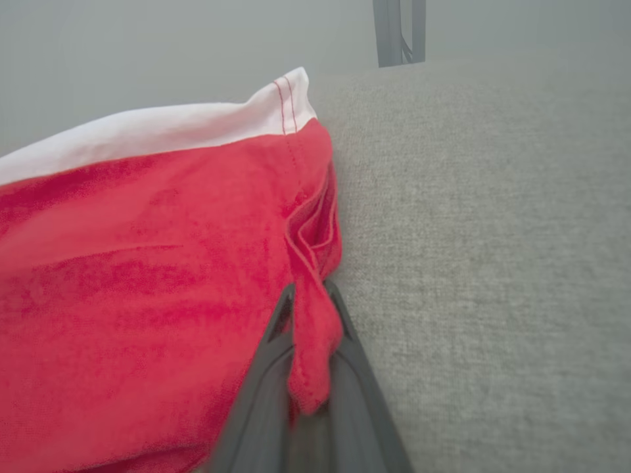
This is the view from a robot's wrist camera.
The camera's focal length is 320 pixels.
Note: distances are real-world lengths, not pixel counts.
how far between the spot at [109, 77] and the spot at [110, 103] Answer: approx. 6.1 cm
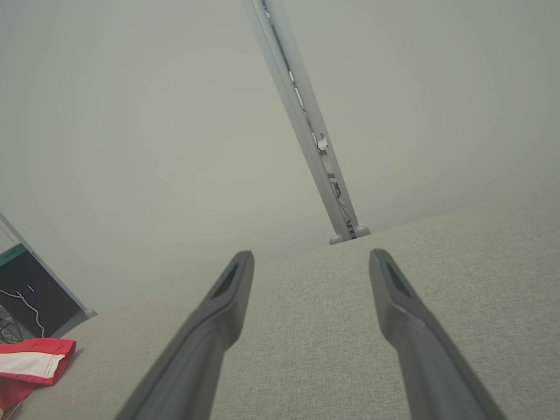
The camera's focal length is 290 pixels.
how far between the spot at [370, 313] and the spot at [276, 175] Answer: approx. 50.8 cm
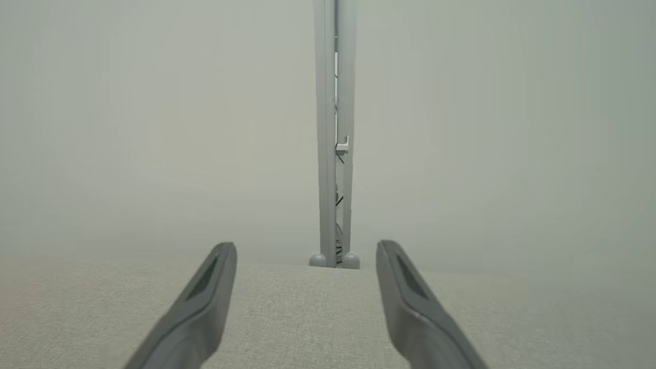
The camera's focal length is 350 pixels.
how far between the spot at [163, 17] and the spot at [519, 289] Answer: approx. 75.5 cm
